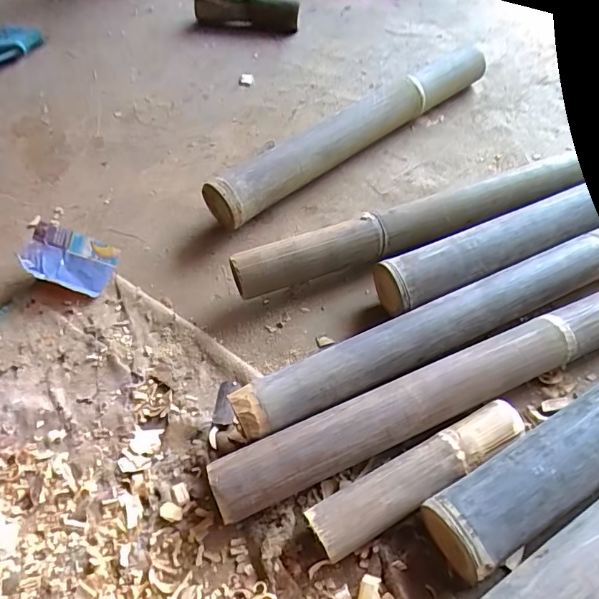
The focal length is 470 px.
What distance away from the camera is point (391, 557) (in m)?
0.452

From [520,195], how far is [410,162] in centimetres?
19.8

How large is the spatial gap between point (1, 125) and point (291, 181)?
592 millimetres

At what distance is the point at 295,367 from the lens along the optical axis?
0.512 meters

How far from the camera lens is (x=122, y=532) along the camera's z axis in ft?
1.567

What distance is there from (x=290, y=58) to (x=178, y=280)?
1.991 feet

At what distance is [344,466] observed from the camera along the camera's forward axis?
479 millimetres

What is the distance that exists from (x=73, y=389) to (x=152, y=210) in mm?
311

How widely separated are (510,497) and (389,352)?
18.0 cm

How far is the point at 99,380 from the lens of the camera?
1.917ft

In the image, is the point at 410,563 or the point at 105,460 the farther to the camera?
the point at 105,460

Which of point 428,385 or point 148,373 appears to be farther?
point 148,373

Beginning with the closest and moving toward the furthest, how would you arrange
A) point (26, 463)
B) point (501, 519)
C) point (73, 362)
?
point (501, 519) < point (26, 463) < point (73, 362)

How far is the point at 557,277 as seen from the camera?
583 millimetres

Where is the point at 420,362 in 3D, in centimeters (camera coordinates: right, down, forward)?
(13.9, 7.2, 54.2)

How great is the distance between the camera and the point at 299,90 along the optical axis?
94.0 centimetres

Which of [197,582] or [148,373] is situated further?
[148,373]

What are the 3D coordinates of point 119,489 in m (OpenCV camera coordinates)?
(-0.191, 0.202, 0.504)

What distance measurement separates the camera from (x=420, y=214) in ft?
2.119

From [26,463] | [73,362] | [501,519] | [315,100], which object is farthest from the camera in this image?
[315,100]

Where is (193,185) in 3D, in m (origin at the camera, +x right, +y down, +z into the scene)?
(-0.174, -0.186, 0.777)

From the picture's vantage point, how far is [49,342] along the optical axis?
61.6 cm

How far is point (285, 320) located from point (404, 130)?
0.442 m
